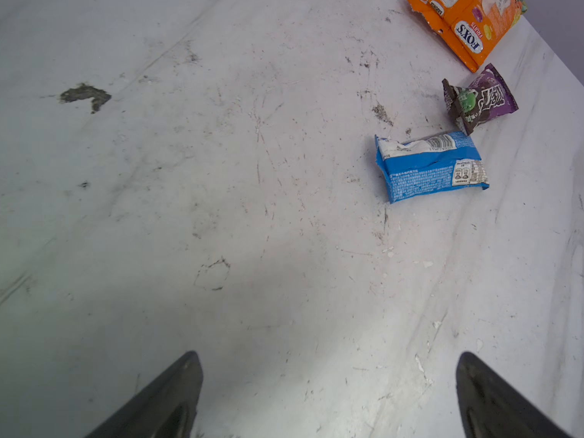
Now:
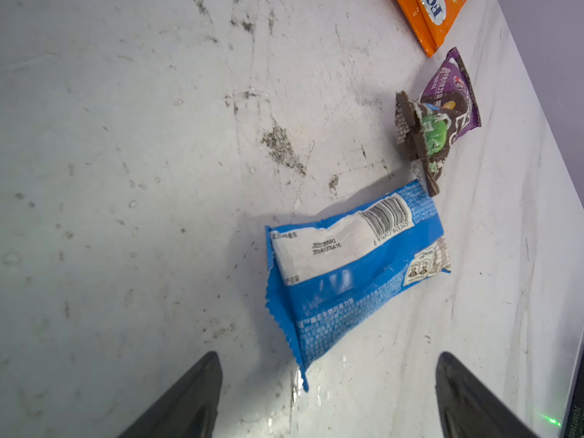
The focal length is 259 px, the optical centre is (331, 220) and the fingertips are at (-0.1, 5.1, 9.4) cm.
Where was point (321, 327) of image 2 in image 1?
[401, 179]
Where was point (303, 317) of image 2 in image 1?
[391, 173]
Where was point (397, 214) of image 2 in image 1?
[445, 142]
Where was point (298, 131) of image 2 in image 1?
[389, 107]
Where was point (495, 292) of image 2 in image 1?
[541, 221]
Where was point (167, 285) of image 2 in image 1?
[334, 157]
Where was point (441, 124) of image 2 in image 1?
[471, 95]
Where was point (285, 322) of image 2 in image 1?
[384, 170]
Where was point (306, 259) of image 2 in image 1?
[393, 150]
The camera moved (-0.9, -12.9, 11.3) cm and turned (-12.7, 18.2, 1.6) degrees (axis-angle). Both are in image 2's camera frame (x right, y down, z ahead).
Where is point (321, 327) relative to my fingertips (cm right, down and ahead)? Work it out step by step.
In image 1: (401, 179)
Lens distortion: small
Corrected for the turn = (401, 179) rotated by (12.7, -18.2, -1.6) degrees = (316, 118)
Disparity in y = 118 − 327 = -209 px
Pixels from centre = 118 − 220 = -102 px
Depth = (focal length × move down − pixels from centre × move ahead) ÷ disparity = (259 × (-12.9) − (-102) × 11.3) ÷ (-209) = (-3341.1 − (-1152.6)) ÷ (-209) = -2188.5 ÷ (-209) = 10.5 cm
Right of the camera ≈ -0.4 cm
Down from the camera ≈ 4.1 cm
Offset = (right, down, depth) − fingertips = (-0.4, 4.1, 10.5) − (-0.1, 5.1, 9.4) = (-0.3, -1.0, 1.1) cm
If I closed now, would that point be between the fingertips? maybe
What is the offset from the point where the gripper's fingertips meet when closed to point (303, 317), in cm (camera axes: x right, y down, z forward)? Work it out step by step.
In image 1: (391, 173)
Lens distortion: small
Corrected for the turn = (391, 173) rotated by (12.7, -18.2, -1.6) degrees = (306, 111)
Disparity in y = 111 − 317 = -206 px
Pixels from centre = 111 − 220 = -109 px
Depth = (focal length × move down − pixels from centre × move ahead) ÷ disparity = (259 × (-12.9) − (-109) × 11.3) ÷ (-206) = (-3341.1 − (-1231.7)) ÷ (-206) = -2109.4 ÷ (-206) = 10.2 cm
Right of the camera ≈ -1.1 cm
Down from the camera ≈ 3.6 cm
Offset = (right, down, depth) − fingertips = (-1.1, 3.6, 10.2) − (-0.1, 5.1, 9.4) = (-1.0, -1.5, 0.8) cm
If I closed now, would that point be between the fingertips? maybe
